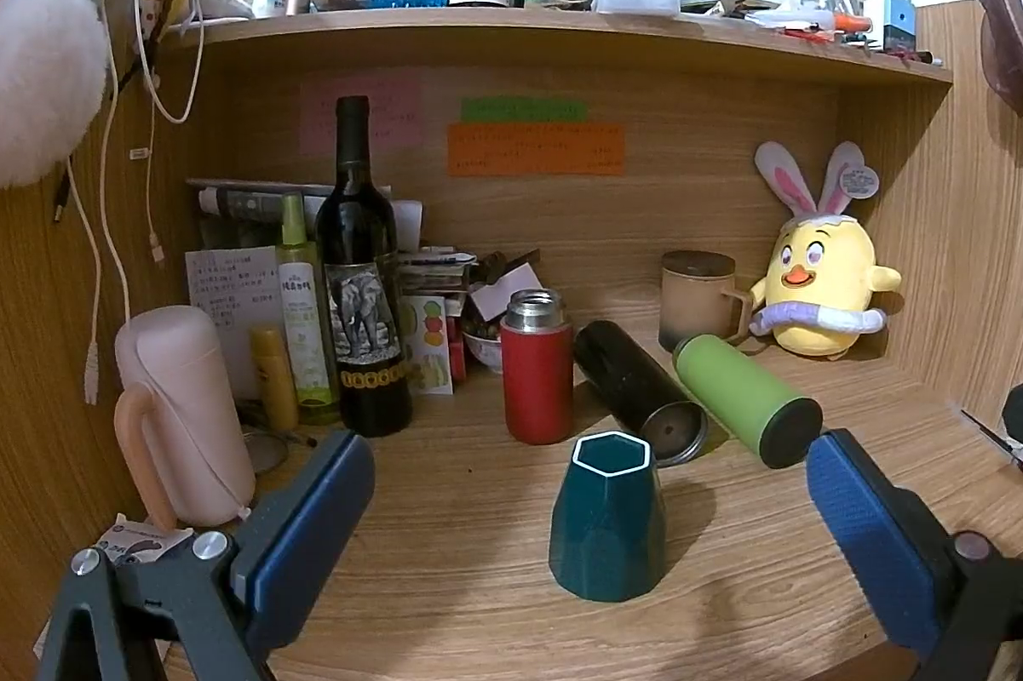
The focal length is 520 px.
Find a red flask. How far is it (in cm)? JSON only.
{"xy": [537, 332], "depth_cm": 41.2}
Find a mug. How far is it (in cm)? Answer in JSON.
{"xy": [698, 298], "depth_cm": 59.0}
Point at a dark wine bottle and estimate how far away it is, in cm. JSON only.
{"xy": [358, 232], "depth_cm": 38.9}
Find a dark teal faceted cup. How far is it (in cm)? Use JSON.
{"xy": [608, 529], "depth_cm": 26.2}
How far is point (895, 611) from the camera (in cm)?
6.4
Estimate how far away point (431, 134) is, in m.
0.560
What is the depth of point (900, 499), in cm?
7.7
